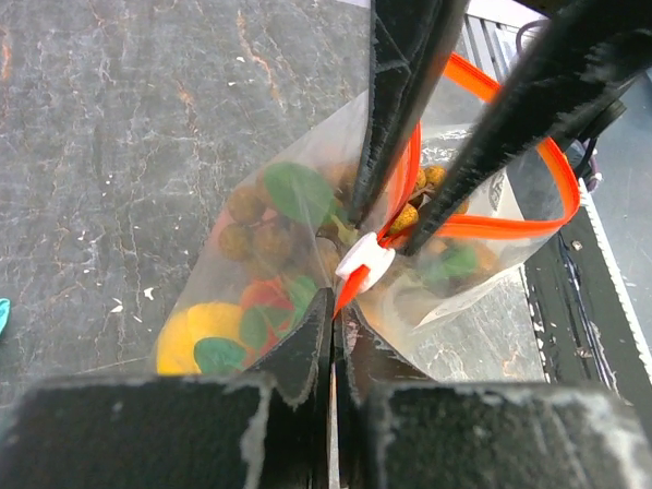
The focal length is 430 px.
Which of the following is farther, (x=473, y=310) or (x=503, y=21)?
(x=503, y=21)

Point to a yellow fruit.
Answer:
(192,335)

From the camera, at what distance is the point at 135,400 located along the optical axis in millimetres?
33

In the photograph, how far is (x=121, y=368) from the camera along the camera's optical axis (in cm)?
31.1

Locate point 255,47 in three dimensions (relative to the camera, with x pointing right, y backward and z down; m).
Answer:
(-0.088, -0.531, -0.246)

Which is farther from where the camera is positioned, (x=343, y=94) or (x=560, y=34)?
(x=343, y=94)

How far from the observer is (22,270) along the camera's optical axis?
332 millimetres

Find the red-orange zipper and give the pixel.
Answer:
(530, 223)

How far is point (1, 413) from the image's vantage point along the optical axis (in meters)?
0.28

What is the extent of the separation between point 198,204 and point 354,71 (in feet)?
0.95

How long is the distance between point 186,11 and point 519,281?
51.4 centimetres

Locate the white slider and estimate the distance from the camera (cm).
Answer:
(364,260), 12.9 cm

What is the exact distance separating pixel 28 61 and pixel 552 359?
0.60 m

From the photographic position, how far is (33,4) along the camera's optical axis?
0.49 meters

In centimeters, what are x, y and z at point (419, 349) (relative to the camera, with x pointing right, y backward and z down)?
(8.1, -36.6, 9.1)

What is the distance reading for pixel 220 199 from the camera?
0.40 meters

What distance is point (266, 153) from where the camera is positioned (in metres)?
0.45

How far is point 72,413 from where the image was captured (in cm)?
3.3

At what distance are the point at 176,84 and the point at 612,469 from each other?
515mm
